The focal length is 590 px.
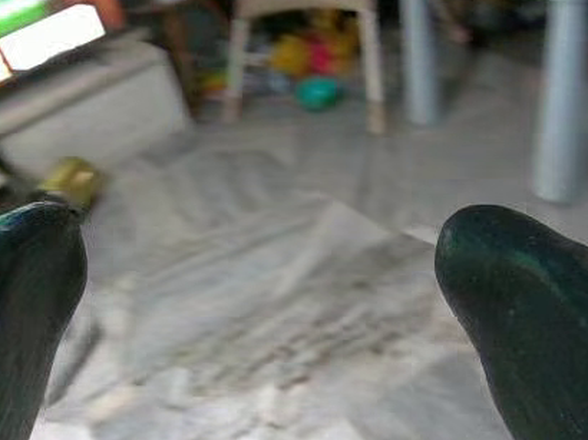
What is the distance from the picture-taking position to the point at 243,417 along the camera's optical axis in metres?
0.979

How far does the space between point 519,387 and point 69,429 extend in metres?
1.100

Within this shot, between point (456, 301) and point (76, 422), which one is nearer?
point (456, 301)

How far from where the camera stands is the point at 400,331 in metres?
1.047

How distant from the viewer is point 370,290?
1.136 m

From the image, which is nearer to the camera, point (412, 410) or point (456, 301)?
point (456, 301)

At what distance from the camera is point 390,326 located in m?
1.060

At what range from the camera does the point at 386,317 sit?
3.527ft

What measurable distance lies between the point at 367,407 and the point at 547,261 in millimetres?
919

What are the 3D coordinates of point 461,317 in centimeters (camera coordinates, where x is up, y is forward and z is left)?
(-1.6, 10.3, -2.8)

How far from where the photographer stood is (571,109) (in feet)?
3.547

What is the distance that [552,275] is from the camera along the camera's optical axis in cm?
7.7

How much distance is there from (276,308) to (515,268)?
1.085 metres

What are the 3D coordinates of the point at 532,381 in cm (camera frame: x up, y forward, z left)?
(-2.2, 8.3, -3.2)

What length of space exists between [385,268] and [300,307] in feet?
0.595

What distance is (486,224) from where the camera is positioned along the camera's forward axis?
0.094 meters

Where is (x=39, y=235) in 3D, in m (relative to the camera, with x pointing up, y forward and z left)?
(-0.002, 0.080, 0.036)

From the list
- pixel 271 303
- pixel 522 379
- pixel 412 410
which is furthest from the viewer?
pixel 271 303

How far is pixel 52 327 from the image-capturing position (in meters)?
0.087

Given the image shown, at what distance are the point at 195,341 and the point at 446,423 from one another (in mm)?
477

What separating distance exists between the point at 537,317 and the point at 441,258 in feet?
0.089

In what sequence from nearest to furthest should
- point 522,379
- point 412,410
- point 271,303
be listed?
point 522,379 < point 412,410 < point 271,303

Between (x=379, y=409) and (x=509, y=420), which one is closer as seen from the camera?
(x=509, y=420)
